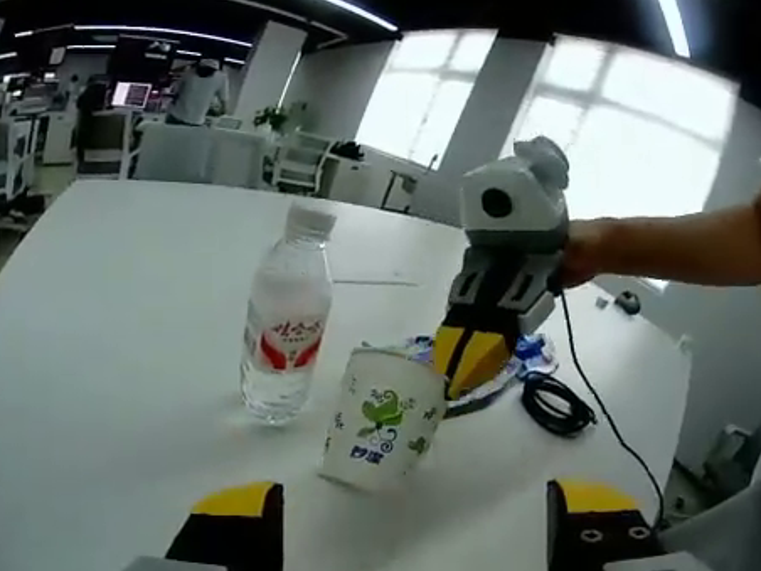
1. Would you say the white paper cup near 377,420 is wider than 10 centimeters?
nope
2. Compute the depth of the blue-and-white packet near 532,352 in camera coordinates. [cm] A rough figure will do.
Its depth is about 57 centimeters.
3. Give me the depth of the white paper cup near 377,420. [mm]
189 millimeters.
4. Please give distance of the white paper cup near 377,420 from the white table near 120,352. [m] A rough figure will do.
Close to 0.27 meters.
